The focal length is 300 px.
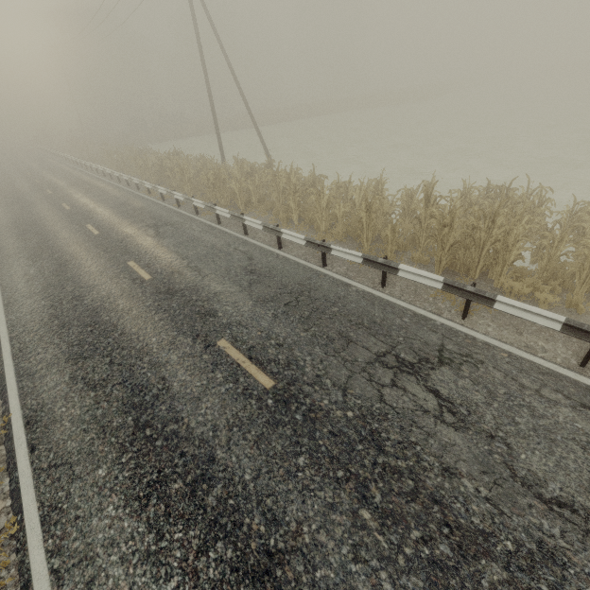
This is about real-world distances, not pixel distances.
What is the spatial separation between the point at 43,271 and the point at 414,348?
12.1 m

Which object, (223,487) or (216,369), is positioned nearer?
(223,487)

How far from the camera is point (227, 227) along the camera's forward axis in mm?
12454

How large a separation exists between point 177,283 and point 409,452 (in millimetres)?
7192

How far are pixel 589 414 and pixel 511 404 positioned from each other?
1.00 m

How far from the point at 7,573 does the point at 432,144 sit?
29465 mm

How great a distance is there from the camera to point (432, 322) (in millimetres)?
6415

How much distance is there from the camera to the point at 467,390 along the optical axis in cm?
494

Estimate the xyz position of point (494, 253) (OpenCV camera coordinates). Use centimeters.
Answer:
(476, -98, 724)

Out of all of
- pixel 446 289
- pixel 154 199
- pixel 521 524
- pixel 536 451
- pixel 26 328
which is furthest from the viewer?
pixel 154 199

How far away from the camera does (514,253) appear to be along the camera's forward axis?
6827 millimetres

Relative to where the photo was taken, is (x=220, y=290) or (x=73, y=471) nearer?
(x=73, y=471)

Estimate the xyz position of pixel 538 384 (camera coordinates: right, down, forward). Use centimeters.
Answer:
(398, 146, 495)

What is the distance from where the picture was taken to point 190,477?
169 inches

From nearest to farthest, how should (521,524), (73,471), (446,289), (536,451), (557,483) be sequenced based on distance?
(521,524)
(557,483)
(536,451)
(73,471)
(446,289)

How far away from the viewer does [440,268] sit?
7.96m

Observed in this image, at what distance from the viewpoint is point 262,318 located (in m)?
7.01

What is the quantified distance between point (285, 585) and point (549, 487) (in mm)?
3355

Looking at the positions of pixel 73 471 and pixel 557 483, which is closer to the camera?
pixel 557 483

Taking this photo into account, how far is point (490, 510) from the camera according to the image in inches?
141

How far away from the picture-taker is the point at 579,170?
51.1ft
